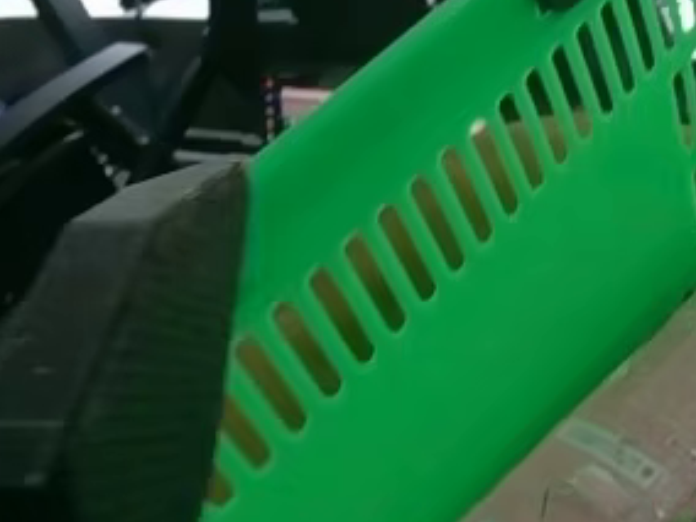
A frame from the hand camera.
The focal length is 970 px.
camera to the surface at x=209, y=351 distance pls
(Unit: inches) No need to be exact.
4 inches
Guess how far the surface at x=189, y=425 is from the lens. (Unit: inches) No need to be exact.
3 inches
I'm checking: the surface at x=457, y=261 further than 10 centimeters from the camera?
yep
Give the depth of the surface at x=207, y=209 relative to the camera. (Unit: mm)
93 millimeters
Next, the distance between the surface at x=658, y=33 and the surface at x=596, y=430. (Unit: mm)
125 millimeters
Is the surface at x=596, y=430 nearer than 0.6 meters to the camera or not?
yep
